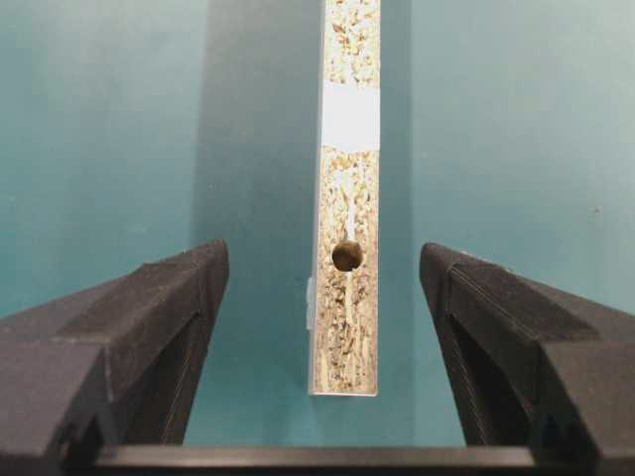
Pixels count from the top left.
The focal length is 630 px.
Prompt: Which one is closer to the lens, pixel (x=182, y=107) or pixel (x=71, y=324), in this image?
Response: pixel (x=71, y=324)

Prompt: Report the depth value at pixel (x=396, y=102).
Response: 0.227 m

Prompt: Pixel (x=513, y=233) closer than 0.11 m to the lens? Answer yes or no.
Response: no

